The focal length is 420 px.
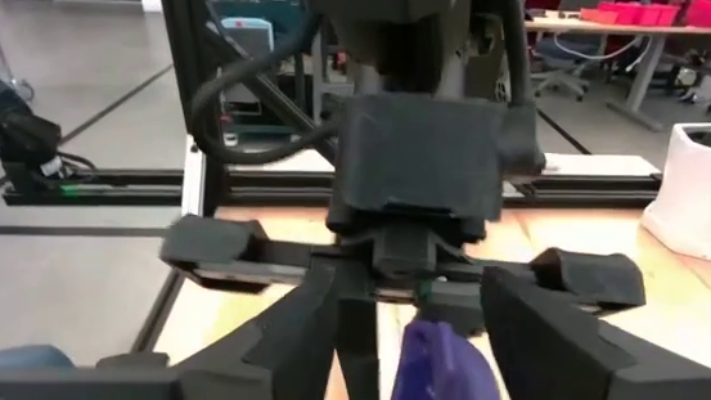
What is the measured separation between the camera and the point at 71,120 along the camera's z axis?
2825 millimetres

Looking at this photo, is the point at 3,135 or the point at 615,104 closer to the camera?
the point at 3,135

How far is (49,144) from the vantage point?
553 mm

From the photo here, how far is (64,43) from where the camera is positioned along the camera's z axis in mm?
4338

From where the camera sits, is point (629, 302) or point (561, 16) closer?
point (629, 302)

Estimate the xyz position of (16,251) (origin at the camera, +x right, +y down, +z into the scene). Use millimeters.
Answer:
(-1423, 217, 1770)

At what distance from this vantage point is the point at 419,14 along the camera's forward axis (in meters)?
0.147

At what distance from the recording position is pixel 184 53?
1.504 ft

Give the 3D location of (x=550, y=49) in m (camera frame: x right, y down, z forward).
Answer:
(1.633, -1.254, 3.445)

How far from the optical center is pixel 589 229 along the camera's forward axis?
1.790ft

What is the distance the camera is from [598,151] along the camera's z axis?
275.3 cm

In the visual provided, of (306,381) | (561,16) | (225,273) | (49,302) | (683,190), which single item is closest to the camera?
(306,381)

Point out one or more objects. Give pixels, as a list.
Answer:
- blue cup (441, 383)

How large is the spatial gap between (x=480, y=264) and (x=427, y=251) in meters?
0.029

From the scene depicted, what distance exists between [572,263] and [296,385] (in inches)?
4.58

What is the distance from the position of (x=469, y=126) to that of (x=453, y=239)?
1.93 inches

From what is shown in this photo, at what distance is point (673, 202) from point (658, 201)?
0.024 m

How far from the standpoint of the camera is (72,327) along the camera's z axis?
4.663 ft
